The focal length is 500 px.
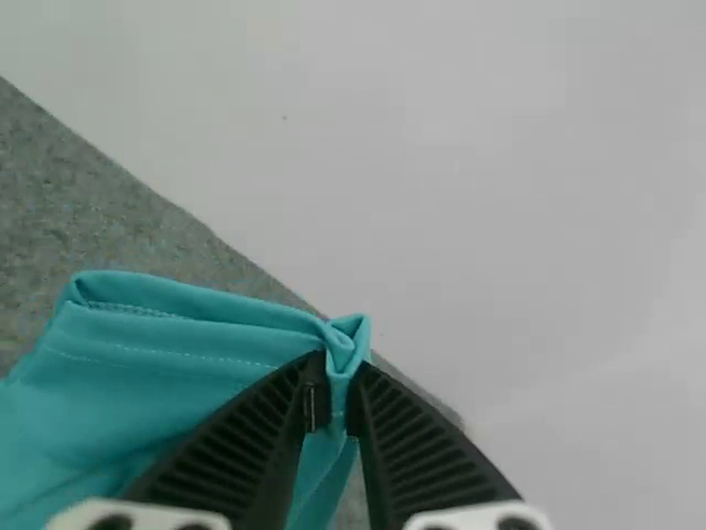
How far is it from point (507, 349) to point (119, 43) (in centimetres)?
45.7

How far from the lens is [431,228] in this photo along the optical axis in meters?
0.446

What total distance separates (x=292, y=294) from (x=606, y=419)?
32.3cm

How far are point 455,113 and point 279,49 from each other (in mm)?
136

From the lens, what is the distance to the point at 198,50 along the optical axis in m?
0.360

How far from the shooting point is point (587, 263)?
0.457 m

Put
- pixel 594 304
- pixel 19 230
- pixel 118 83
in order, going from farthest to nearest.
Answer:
1. pixel 594 304
2. pixel 118 83
3. pixel 19 230

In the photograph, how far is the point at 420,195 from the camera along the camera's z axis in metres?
0.425

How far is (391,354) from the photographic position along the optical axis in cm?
55.8

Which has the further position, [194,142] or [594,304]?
[594,304]

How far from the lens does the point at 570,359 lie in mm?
534

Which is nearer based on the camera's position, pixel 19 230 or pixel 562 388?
pixel 19 230

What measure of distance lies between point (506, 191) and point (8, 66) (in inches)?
15.29

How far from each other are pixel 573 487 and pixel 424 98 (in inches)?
14.86

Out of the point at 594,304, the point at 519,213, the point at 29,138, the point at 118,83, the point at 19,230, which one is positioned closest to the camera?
the point at 19,230

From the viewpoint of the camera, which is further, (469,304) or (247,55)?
(469,304)

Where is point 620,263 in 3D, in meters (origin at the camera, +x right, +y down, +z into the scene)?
(0.234, -0.002, 0.454)

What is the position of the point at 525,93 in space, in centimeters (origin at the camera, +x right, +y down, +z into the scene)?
(11.8, -12.5, 36.1)

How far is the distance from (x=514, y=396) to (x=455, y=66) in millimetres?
369

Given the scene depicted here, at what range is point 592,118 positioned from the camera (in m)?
0.371

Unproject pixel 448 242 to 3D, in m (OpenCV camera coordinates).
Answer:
(0.078, -0.022, 0.455)

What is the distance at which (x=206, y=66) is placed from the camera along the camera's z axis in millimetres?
365

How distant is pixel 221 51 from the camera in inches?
14.11
